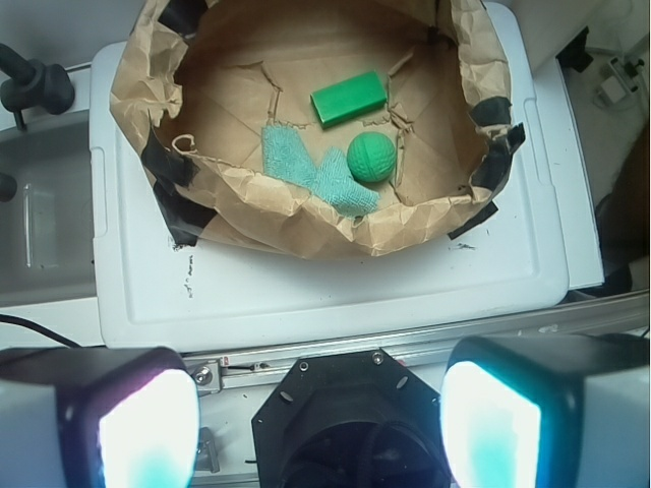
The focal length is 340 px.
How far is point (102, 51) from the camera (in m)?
0.303
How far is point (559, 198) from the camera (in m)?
0.291
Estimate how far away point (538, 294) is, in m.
0.277
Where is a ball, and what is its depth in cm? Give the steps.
Position in the image: (371, 157)
Edges: (371, 132), (371, 183)
Apparent span = 183 - 132 = 51 px
Real span ≈ 4.1 cm
Depth = focal length * real span / apparent span = 340 * 4.1 / 51 = 27.3 cm
